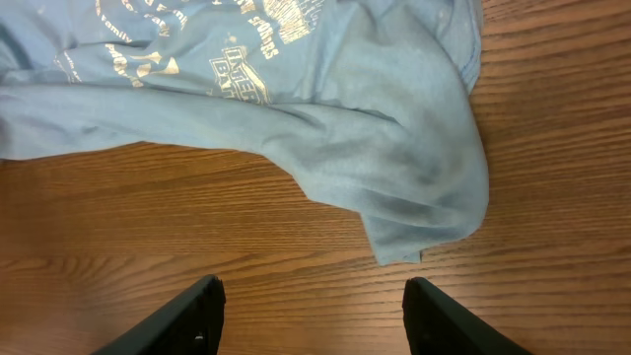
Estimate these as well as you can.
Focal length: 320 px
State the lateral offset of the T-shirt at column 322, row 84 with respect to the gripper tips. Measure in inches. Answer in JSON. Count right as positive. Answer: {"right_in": 0.3}
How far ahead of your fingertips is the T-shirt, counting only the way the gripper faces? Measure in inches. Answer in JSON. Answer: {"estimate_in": 7.7}
